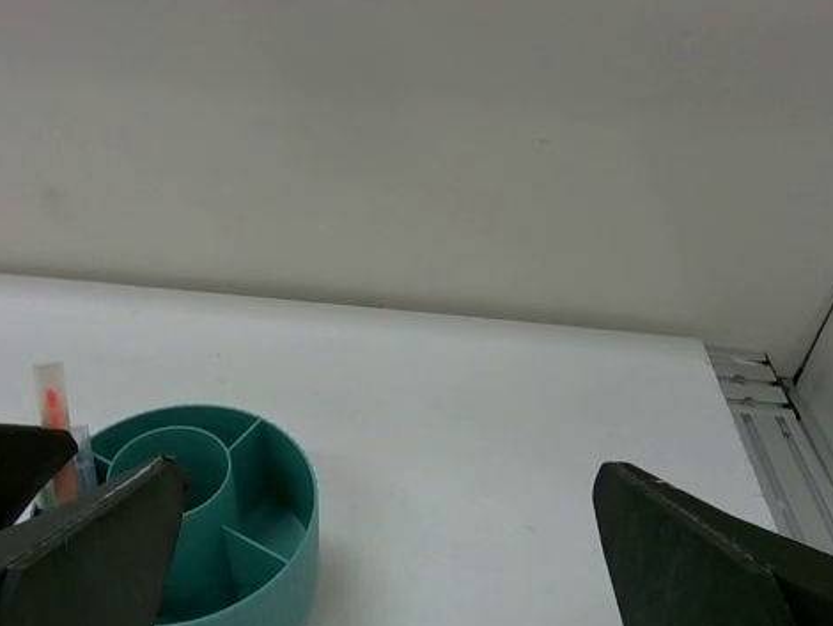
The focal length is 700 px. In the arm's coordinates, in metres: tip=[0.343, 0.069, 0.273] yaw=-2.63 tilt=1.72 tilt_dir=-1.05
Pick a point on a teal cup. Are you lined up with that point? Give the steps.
Teal cup: pixel (199, 586)
Spot straight below the gripper: below the picture
Error right in the picture ~ -0.090 m
Error up in the picture ~ 0.111 m
Picture right, in the arm's axes = (cos(yaw), sin(yaw)) = (cos(-2.63), sin(-2.63)) = (-0.872, -0.490)
Picture up, in the arm's axes = (-sin(yaw), cos(yaw)) = (0.490, -0.872)
Move = error right * picture right + error up * picture up = -0.090 * (-0.872, -0.490) + 0.111 * (0.490, -0.872) = (0.133, -0.053) m
Goal = tip + move = (0.343, 0.069) + (0.133, -0.053) = (0.476, 0.016) m
Distance to move = sqrt(0.133**2 + (-0.053)**2) = 0.143 m
Lined up (within 0.02 m)? 0.143 >= 0.02, so no
